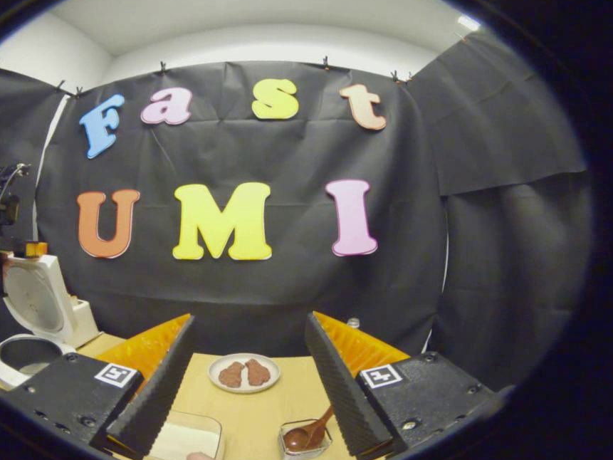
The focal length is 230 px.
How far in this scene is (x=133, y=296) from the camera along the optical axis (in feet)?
2.077

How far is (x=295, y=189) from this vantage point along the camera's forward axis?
0.814 meters

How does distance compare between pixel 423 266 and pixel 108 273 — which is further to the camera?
pixel 423 266

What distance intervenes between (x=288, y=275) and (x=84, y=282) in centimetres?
82.8

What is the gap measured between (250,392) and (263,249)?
1.715 feet

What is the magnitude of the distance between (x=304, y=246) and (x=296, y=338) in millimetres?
395

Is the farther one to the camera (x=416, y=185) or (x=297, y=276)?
(x=416, y=185)

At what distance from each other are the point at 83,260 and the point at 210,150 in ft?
2.383

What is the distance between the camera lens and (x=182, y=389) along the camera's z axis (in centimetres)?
38.7

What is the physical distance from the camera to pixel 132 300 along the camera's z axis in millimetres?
629

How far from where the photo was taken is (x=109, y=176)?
0.635 m

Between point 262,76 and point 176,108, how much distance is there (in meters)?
0.408

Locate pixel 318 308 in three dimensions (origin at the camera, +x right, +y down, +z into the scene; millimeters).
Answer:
(55, 320, 791)

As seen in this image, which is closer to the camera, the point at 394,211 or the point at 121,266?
the point at 121,266

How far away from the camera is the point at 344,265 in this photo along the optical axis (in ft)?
2.666

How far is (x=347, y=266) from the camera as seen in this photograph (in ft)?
2.676

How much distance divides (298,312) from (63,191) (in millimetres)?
1152

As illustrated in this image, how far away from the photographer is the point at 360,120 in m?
0.877

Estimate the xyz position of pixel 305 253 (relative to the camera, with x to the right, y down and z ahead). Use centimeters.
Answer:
(-0.3, 9.3, 79.0)

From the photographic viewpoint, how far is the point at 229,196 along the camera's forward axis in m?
0.761

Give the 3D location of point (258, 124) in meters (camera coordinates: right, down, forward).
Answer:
(-0.162, -0.463, 0.785)
